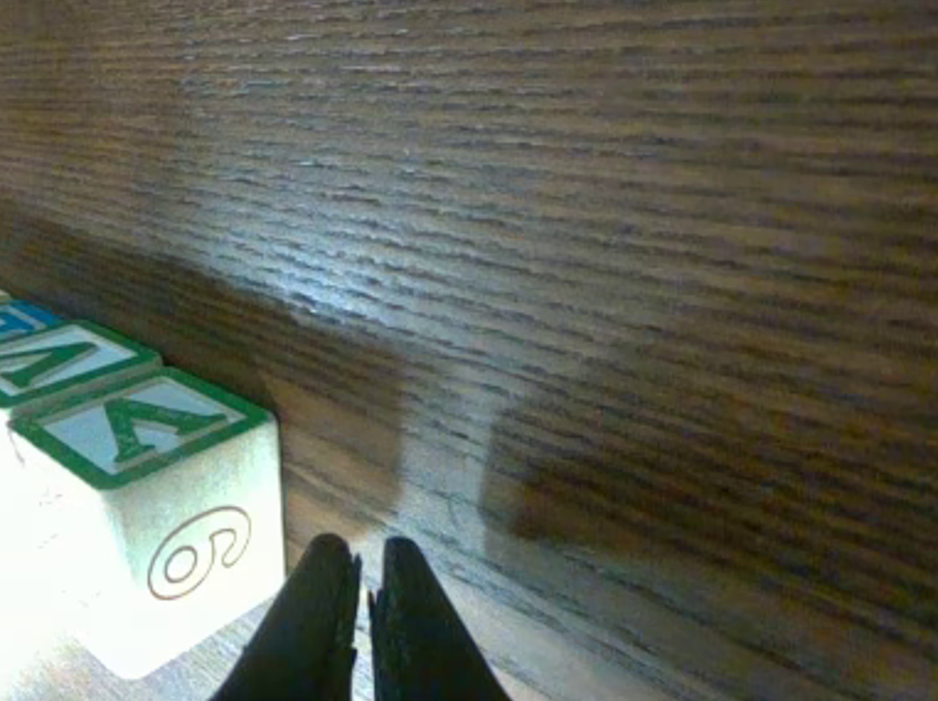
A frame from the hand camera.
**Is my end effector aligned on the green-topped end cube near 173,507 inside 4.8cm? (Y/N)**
Y

